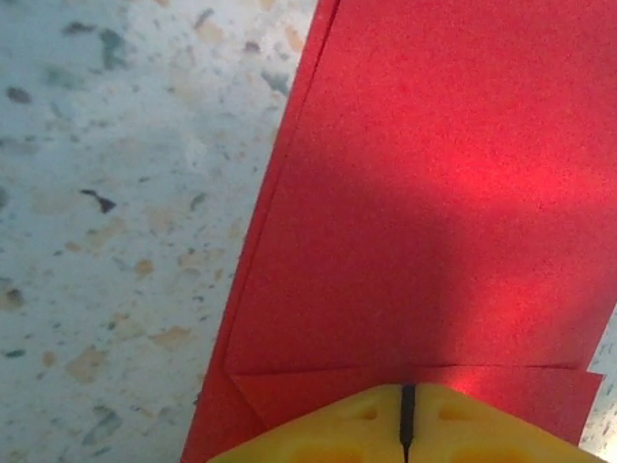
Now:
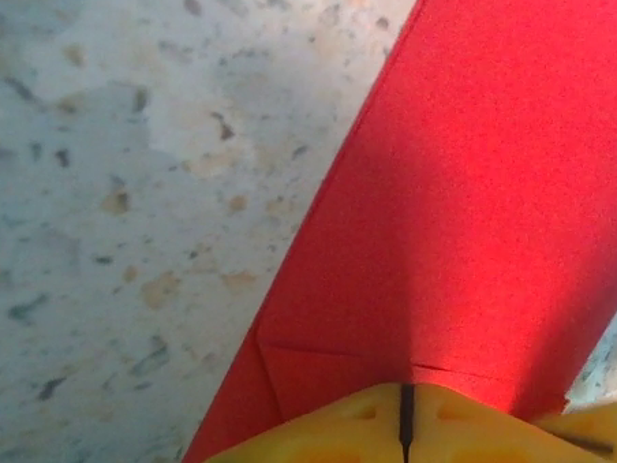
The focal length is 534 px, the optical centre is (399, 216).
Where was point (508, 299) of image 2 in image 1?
[500, 281]
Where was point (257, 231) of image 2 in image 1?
[175, 287]
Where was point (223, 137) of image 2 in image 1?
[103, 210]
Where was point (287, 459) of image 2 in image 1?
on the gripper
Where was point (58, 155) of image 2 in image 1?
out of view
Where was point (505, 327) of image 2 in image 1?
[505, 308]
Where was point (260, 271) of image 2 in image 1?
[192, 322]
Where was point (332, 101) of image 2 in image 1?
[218, 143]
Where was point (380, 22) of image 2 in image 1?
[248, 48]
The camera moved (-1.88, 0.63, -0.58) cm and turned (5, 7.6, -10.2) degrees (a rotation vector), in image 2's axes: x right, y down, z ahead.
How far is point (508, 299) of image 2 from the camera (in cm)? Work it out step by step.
Same point in image 1: (500, 281)
Lens distortion: small
Corrected for the turn = (500, 281) rotated by (-5, -7.6, 10.2) degrees = (412, 338)
Disparity in x = 412 - 508 = -96 px
Pixels from centre = 412 - 399 = 13 px
Depth = (focal length * move right - pixels from centre * move ahead) / disparity = (534 * (-1.88) - 13 * (-0.58)) / (-96) = (-1003.92 - (-7.54)) / (-96) = -996.38 / (-96) = 10.4 cm
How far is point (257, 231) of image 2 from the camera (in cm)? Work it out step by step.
Same point in image 1: (175, 287)
Lens distortion: small
Corrected for the turn = (175, 287) rotated by (-5, -7.6, 10.2) degrees = (68, 290)
Disparity in x = 68 - 257 = -189 px
Pixels from centre = 68 - 399 = -331 px
Depth = (focal length * move right - pixels from centre * move ahead) / disparity = (534 * (-1.88) - (-331) * (-0.58)) / (-189) = (-1003.92 - 191.98) / (-189) = -1195.9 / (-189) = 6.3 cm
